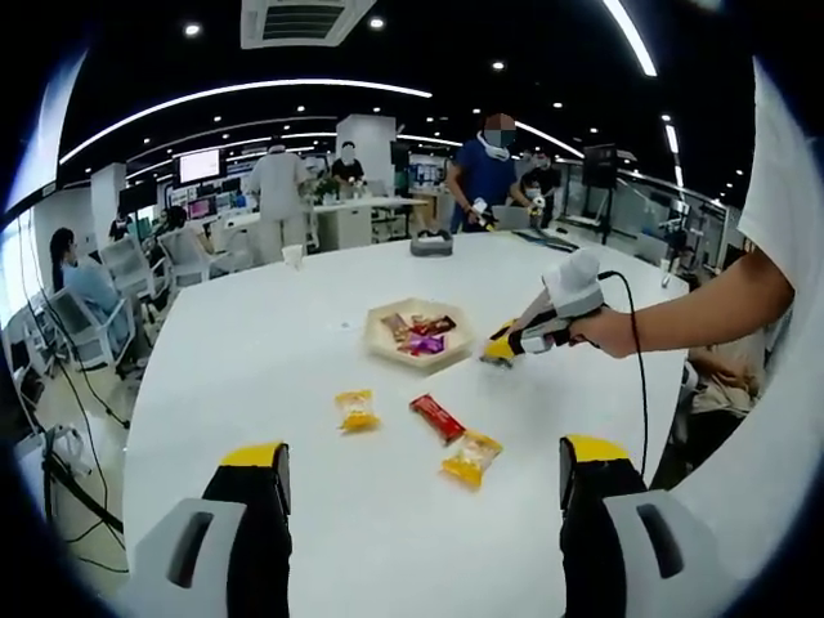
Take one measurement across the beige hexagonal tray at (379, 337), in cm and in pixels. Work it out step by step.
Real span ~ 20.5 cm
Edges: (365, 324), (471, 344)
Apparent span = sqrt((471 - 365)**2 + (344 - 324)**2) = 108 px
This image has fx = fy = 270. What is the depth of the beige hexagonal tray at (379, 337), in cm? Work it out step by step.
Depth = focal length * real span / apparent span = 270 * 20.5 / 108 = 51.2 cm
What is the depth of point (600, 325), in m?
0.28
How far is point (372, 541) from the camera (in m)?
0.20
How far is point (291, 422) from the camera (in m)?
0.33
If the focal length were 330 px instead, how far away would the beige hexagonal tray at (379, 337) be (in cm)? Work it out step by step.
Depth = focal length * real span / apparent span = 330 * 20.5 / 108 = 62.6 cm
